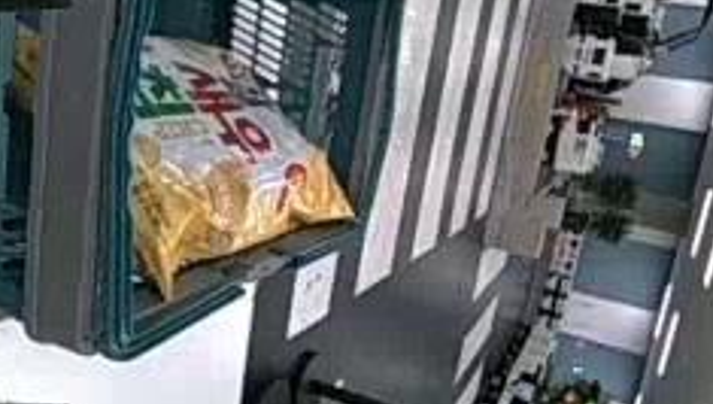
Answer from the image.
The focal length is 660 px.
[INFO] the crate at (x=77, y=150) observed depth: 0.8 feet.
[INFO] estimated 3D distance, the crate at (x=77, y=150) to the surface at (x=456, y=393): 24.5 feet.
[INFO] the surface at (x=693, y=132) depth from viewpoint: 44.2 feet.
[INFO] depth reading for the surface at (x=456, y=393): 24.0 feet.
[INFO] depth to the surface at (x=432, y=202): 14.4 feet.
[INFO] real distance the surface at (x=687, y=335) to the surface at (x=553, y=65): 17.3 feet.
